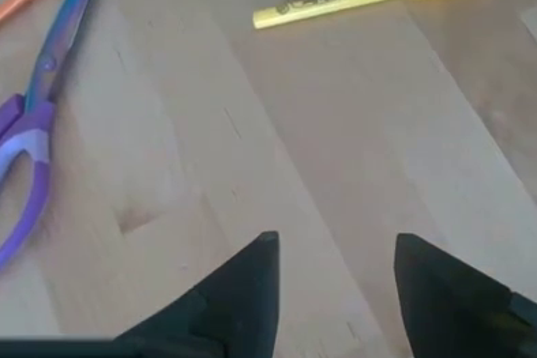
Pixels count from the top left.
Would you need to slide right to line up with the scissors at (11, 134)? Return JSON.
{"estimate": false}

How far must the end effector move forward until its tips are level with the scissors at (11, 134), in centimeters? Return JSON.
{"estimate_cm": 12.9}

